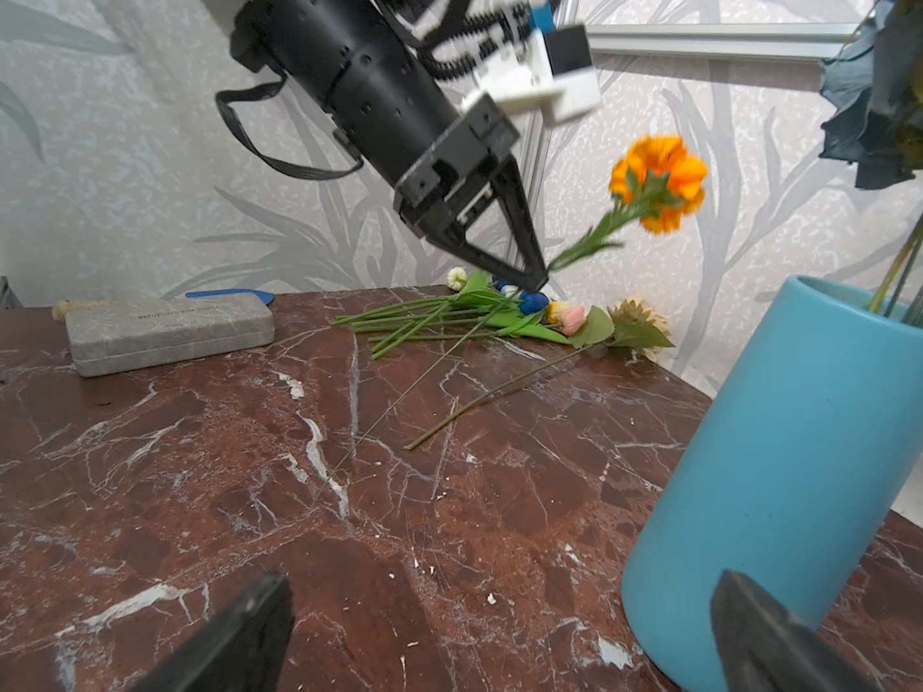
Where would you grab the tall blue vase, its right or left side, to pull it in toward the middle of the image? Left
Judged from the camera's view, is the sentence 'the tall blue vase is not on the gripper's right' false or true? False
